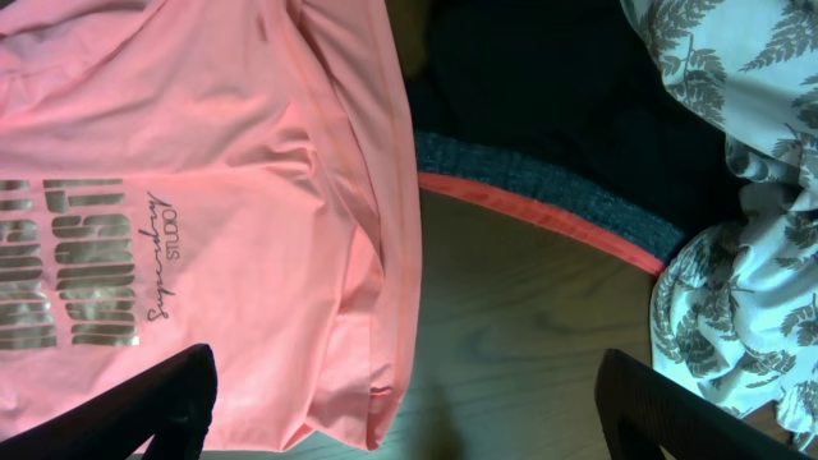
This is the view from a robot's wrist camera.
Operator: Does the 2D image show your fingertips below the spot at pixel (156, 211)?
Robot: yes
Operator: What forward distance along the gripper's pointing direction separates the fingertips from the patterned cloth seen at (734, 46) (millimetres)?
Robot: 221 mm
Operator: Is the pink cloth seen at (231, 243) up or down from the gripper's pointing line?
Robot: down
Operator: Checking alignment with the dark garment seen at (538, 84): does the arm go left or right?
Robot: right
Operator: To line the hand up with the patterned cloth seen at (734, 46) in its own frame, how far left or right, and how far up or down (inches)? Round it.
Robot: right 8 in / up 3 in
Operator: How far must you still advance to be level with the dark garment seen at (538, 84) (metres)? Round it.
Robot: 0.29 m
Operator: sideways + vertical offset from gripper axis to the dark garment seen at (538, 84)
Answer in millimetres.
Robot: right 108 mm / up 37 mm
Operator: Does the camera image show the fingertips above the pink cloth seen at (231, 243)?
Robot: no
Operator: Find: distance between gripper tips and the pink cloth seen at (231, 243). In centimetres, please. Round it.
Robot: 30 cm
